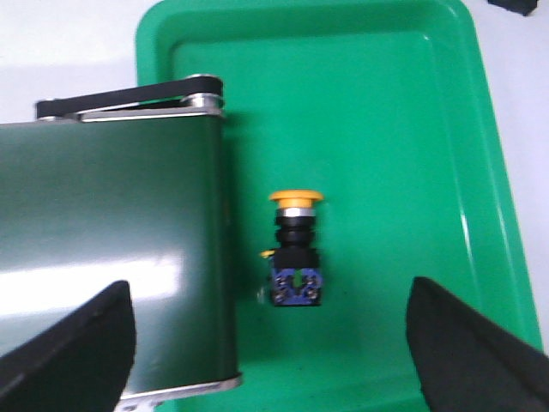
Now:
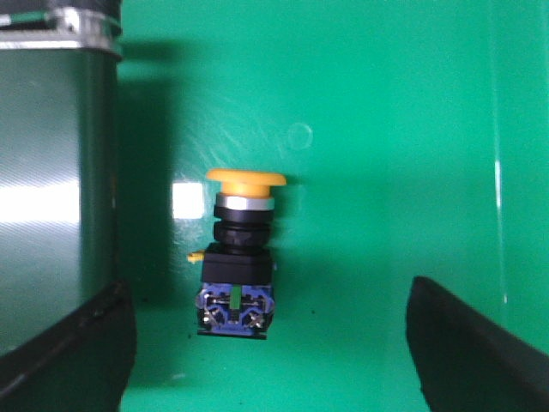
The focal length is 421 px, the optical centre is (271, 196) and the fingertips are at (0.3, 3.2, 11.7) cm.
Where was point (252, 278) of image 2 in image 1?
[308, 263]
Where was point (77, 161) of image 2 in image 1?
[205, 189]
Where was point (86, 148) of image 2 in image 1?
[209, 180]
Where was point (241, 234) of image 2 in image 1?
[298, 233]
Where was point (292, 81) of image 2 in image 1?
[314, 133]
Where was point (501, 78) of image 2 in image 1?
[450, 123]
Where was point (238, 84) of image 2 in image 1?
[278, 137]
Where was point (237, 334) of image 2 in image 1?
[301, 304]
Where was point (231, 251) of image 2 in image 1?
[291, 247]
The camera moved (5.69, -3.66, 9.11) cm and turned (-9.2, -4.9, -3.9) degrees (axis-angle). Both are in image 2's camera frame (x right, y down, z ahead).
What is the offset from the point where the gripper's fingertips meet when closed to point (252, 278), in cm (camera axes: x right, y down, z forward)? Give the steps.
Match in image 1: (308, 263)
Lens distortion: small
Corrected for the turn = (308, 263) rotated by (9.2, 4.9, 3.9) degrees = (342, 199)
Shift in x = 342 - 252 = 90 px
Pixels from centre = 342 - 271 = 71 px
Depth = (focal length × move right - pixels from centre × move ahead) / shift = (421 × 5.69 - 71 × 9.11) / 90 = (2395.49 - 646.81) / 90 = 1748.68 / 90 = 19.4 cm
Right of the camera = (x - centre x) × depth / focal length = (252 - 271) × 19.4 / 421 = -0.9 cm
Down from the camera = (y - centre y) × depth / focal length = (278 - 196) × 19.4 / 421 = 3.8 cm
From the fingertips = (right, down, depth) - fingertips = (-0.9, 3.8, 19.4) - (0.3, 3.2, 11.7) = (-1.2, 0.6, 7.7) cm
Between the fingers? no
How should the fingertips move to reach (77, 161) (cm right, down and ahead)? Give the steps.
Match in image 1: (205, 189)
Lens distortion: small
Corrected for the turn = (205, 189) rotated by (9.2, 4.9, 3.9) degrees = (244, 118)
Shift in x = 244 - 77 = 167 px
Pixels from centre = 244 - 271 = -27 px
Depth = (focal length × move right - pixels from centre × move ahead) / shift = (421 × 5.69 - (-27) × 9.11) / 167 = (2395.49 - (-245.97)) / 167 = 2641.46 / 167 = 15.8 cm
Right of the camera = (x - centre x) × depth / focal length = (77 - 271) × 15.8 / 421 = -7.3 cm
Down from the camera = (y - centre y) × depth / focal length = (161 - 196) × 15.8 / 421 = -1.3 cm
From the fingertips = (right, down, depth) - fingertips = (-7.3, -1.3, 15.8) - (0.3, 3.2, 11.7) = (-7.6, -4.5, 4.1) cm
Between the fingers? no
